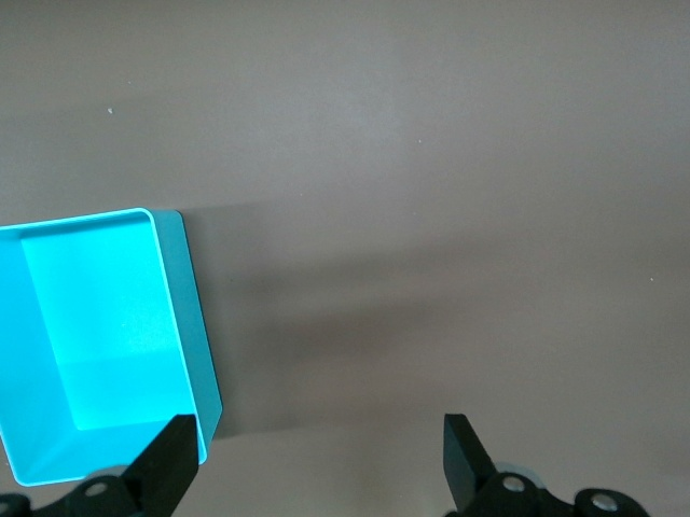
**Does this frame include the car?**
no

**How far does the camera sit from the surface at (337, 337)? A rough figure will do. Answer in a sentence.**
From where the picture was taken, the surface at (337, 337) is about 584 millimetres away.

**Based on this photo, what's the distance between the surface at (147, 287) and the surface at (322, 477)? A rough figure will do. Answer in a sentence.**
A straight line from the surface at (147, 287) to the surface at (322, 477) would be 382 millimetres long.

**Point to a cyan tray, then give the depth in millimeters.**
(189, 312), 523 millimetres

